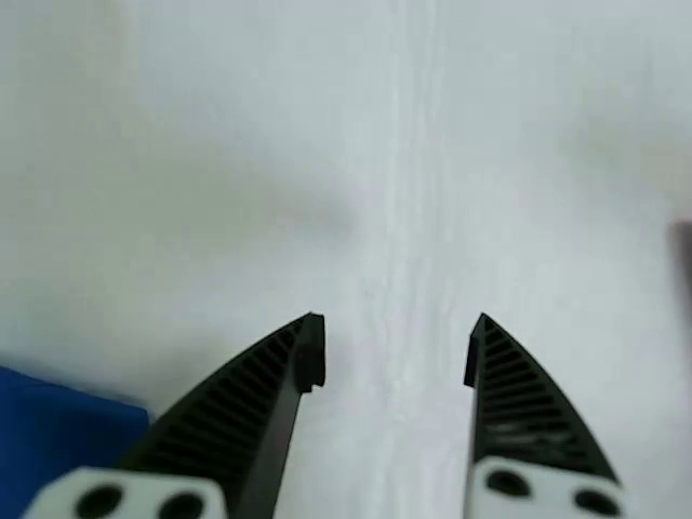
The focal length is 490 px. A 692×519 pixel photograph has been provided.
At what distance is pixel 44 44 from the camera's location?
177 millimetres

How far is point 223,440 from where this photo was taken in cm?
8.6

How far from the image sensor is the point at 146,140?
0.178 metres

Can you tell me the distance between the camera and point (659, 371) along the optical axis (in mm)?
172

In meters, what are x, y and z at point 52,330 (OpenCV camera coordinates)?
(-0.117, 0.028, 0.196)

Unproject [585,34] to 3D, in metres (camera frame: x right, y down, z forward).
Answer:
(0.077, -0.073, 0.157)

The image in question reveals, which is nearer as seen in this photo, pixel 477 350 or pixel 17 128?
pixel 477 350

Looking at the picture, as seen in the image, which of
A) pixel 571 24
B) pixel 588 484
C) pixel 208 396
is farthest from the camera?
pixel 571 24

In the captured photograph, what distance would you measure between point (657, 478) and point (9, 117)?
0.275m

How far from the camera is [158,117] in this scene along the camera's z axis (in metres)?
0.177

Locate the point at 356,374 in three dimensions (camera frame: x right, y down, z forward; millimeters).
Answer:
(4, 43, 185)

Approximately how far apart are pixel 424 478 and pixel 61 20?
0.216 m

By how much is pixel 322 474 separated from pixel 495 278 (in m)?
0.102

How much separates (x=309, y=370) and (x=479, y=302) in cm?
7.9

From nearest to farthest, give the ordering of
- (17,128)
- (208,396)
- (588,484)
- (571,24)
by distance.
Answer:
(588,484), (208,396), (571,24), (17,128)

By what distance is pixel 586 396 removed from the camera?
6.95 inches

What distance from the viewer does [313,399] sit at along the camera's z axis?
0.188m

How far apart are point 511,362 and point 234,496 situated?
63 millimetres

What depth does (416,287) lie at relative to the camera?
6.95 inches

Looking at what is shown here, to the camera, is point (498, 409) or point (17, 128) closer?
point (498, 409)

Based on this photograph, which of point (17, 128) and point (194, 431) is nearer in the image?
point (194, 431)

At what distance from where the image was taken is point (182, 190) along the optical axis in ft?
0.591
